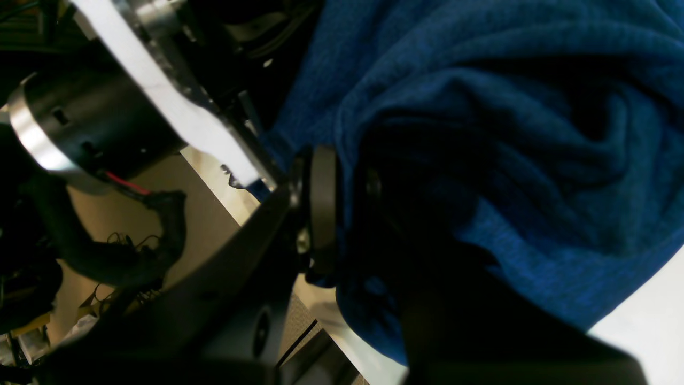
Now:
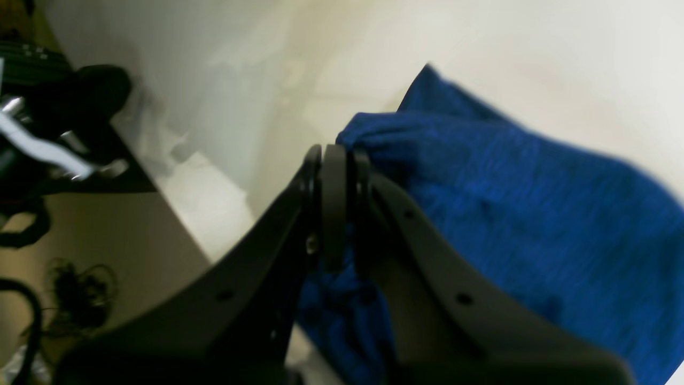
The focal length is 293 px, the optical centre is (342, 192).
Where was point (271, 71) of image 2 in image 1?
out of view
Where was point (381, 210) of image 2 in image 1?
on the gripper
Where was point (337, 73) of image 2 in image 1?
out of view
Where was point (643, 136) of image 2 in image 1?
out of view
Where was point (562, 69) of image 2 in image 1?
out of view
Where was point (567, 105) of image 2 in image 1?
out of view
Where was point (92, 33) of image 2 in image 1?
out of view
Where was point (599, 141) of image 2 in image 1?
out of view
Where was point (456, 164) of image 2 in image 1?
out of view
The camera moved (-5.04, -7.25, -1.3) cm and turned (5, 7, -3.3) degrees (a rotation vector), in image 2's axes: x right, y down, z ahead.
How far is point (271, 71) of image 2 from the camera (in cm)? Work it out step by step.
In image 1: out of view, so can't triangulate
Depth ≈ 23.3 cm
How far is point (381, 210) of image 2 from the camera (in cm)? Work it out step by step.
In image 1: it moves with the camera, so can't triangulate
Depth ≈ 8.7 cm
